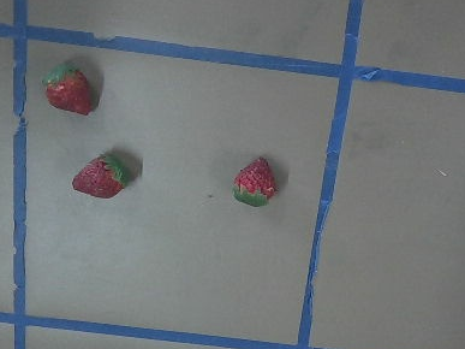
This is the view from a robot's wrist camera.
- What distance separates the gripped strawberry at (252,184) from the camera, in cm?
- 40.8 centimetres.
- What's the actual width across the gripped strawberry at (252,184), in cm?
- 3.3 centimetres.
